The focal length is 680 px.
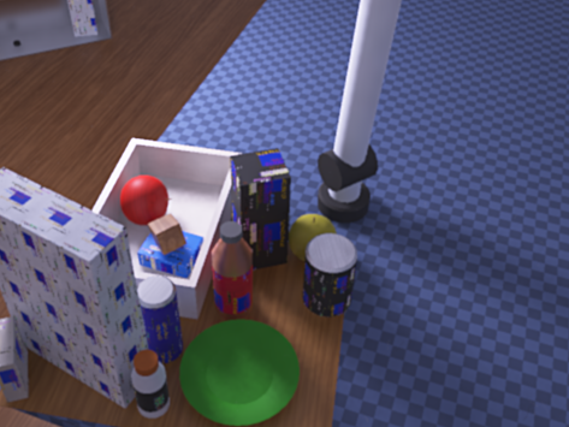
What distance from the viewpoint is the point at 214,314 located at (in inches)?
40.28

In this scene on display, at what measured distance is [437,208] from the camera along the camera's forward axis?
1198mm

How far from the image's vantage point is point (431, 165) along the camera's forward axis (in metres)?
1.280

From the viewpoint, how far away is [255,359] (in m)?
0.967

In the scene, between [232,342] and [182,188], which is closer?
[232,342]

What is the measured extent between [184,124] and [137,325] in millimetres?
591

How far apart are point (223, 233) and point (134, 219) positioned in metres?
0.251

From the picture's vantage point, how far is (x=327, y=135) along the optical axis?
1337 millimetres

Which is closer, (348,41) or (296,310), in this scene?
(296,310)

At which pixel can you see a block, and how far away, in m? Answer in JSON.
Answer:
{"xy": [167, 233], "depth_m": 1.032}

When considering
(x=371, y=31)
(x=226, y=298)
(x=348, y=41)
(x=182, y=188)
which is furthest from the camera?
(x=348, y=41)

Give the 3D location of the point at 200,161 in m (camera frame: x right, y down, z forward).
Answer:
(-0.149, -0.091, 1.189)

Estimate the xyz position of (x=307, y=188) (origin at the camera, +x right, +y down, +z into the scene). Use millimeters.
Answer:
(41, -46, 1226)

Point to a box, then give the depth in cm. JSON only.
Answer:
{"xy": [63, 280], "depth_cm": 76.7}

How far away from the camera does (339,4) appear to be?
172.5 cm

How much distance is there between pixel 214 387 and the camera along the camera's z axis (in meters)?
0.933

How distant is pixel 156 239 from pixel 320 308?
0.880 feet

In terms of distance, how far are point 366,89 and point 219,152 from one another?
0.316 m

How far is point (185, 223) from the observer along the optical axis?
115.1 cm
